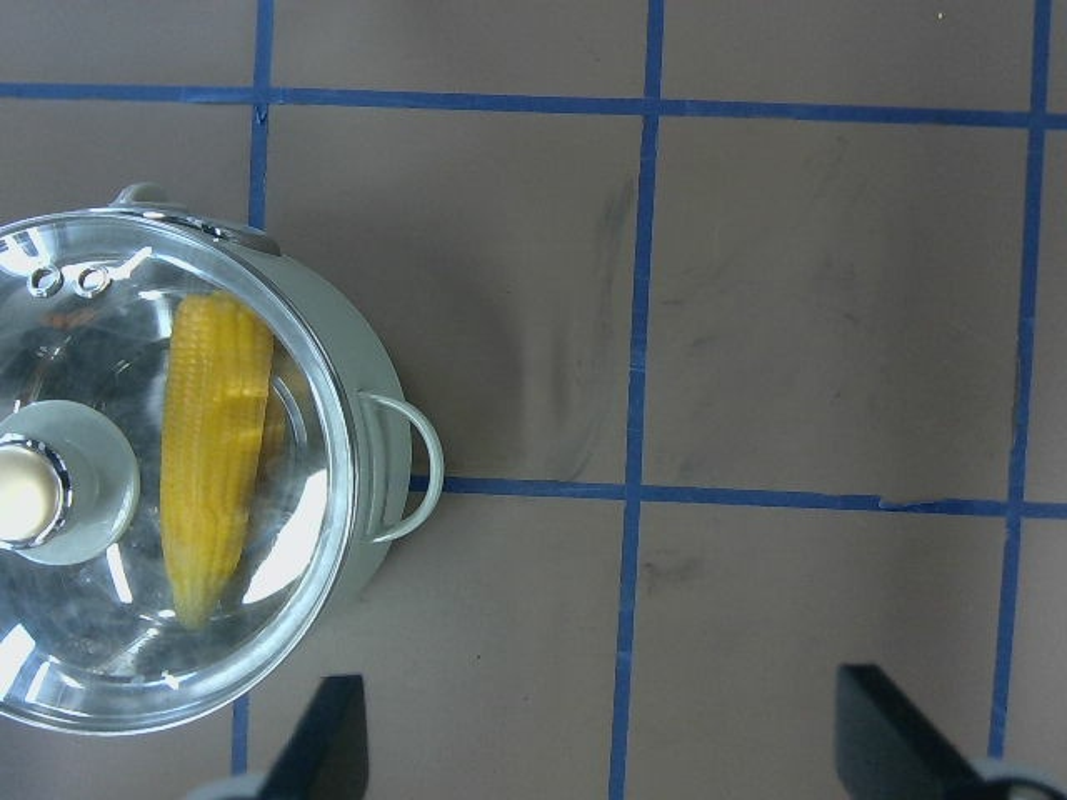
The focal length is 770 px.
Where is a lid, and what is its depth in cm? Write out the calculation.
Pixel: (99, 665)
Opposite edges: (179, 215), (179, 720)
Apparent size = 720 - 215 = 505 px
True size: about 24.4 cm
Distance = focal length * true size / apparent size = 770 * 24.4 / 505 = 37.2 cm
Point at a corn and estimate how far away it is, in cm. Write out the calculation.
Pixel: (217, 467)
Opposite edges: (162, 456), (257, 465)
Apparent size = sqrt((257 - 162)^2 + (465 - 456)^2) = 95 px
True size: about 4.7 cm
Distance = focal length * true size / apparent size = 770 * 4.7 / 95 = 38.1 cm
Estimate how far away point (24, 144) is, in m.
0.480
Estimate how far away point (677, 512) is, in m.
0.481
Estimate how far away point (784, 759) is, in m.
0.485
